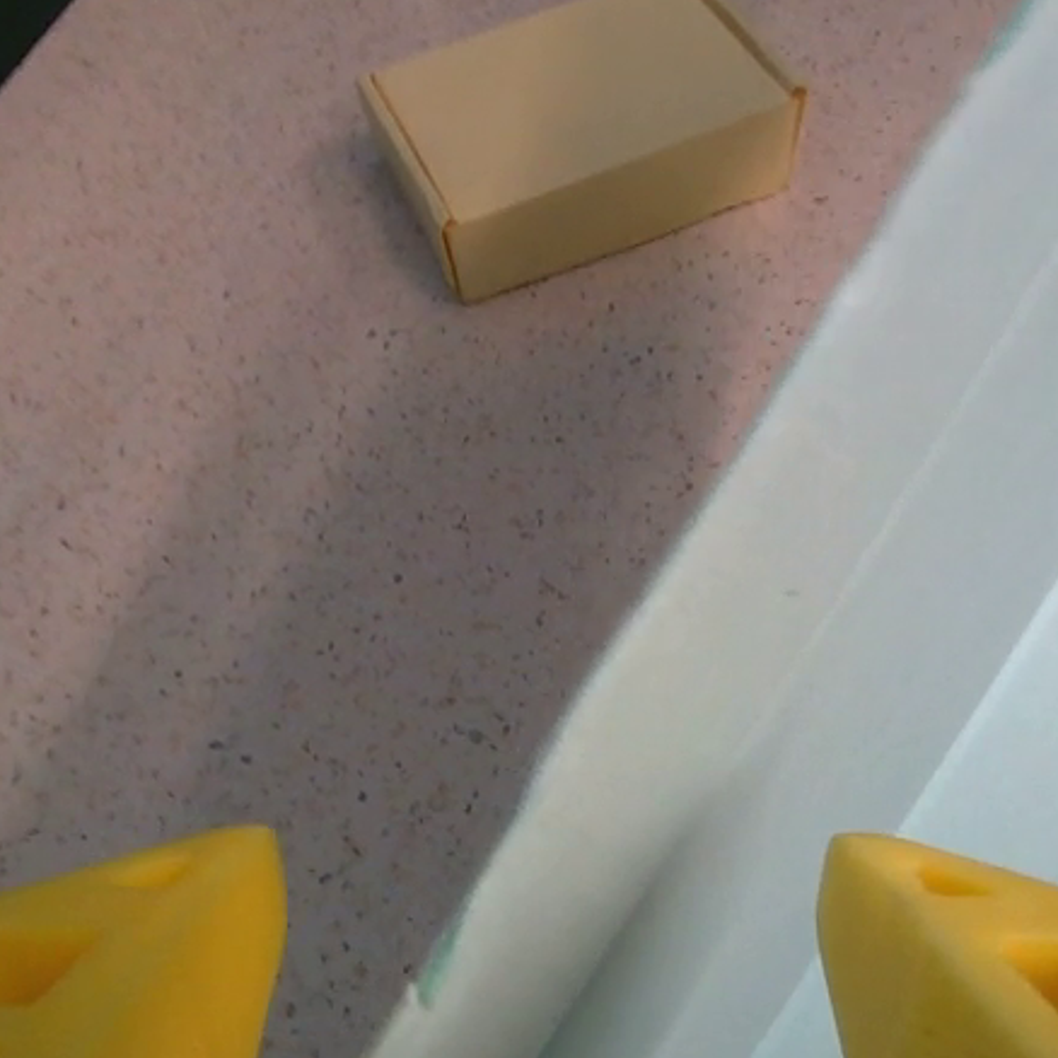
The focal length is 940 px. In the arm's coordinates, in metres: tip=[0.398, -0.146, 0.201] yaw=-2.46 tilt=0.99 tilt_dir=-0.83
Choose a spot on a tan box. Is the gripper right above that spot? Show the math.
Tan box: pixel (573, 134)
Where the gripper would land: (551, 882)
Gap right in the picture ≈ -0.007 m, after correcting for the viewing angle (in raw pixels, the point is right of the landing spot)
Gap up in the picture ≈ 0.297 m
Picture right, in the arm's axes = (cos(yaw), sin(yaw)) = (cos(-2.46), sin(-2.46)) = (-0.777, -0.630)
Picture up, in the arm's axes = (-sin(yaw), cos(yaw)) = (0.630, -0.777)
Move = gap right * picture right + gap up * picture up = -0.007 * (-0.777, -0.630) + 0.297 * (0.630, -0.777) = (0.193, -0.226) m
Goal = tip + move = (0.398, -0.146) + (0.193, -0.226) = (0.591, -0.372) m
Length of the move = sqrt(0.193^2 + (-0.226)^2) = 0.297 m
Lined up (within 0.02 m)? 0.297 >= 0.02, so no
